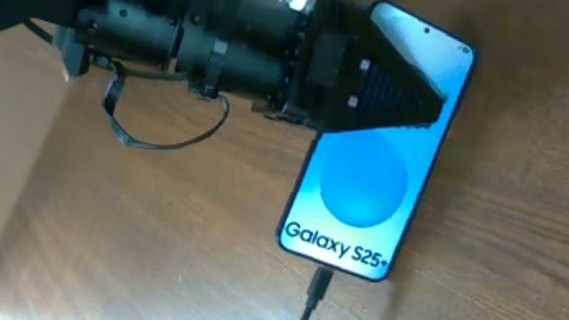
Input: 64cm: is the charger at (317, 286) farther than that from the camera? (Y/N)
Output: N.
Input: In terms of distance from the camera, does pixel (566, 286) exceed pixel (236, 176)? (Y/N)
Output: N.
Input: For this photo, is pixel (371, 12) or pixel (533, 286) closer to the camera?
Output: Pixel (533, 286).
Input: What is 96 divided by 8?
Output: 96 divided by 8 is 12.
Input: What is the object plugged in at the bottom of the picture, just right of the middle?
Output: It is a black cable with a connector at its end.
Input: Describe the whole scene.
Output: A black robotic gripper reaches in from the upper left over a brown wood-grain surface. Its tip is above an object with a bright blue front, and a dark cord runs toward the bottom edge.
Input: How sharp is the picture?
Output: Somewhat soft and blurry.
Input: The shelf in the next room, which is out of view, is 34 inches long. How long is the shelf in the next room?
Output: 34 inches
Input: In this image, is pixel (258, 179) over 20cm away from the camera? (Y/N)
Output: Y.
